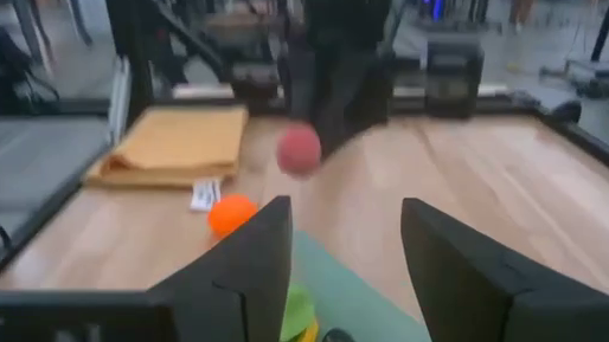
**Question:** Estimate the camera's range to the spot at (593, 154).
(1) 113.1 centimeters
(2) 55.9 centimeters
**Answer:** (2)

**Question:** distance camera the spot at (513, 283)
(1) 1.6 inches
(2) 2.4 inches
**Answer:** (2)

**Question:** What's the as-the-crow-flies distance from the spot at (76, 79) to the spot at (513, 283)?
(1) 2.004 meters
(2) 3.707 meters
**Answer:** (2)

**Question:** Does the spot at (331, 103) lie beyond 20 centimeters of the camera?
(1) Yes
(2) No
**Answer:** (1)

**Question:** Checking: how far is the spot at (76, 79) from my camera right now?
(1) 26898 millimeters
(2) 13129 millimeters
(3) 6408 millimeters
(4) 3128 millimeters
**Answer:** (4)

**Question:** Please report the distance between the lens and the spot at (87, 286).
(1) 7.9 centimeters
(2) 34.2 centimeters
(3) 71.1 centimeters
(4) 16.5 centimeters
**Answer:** (2)

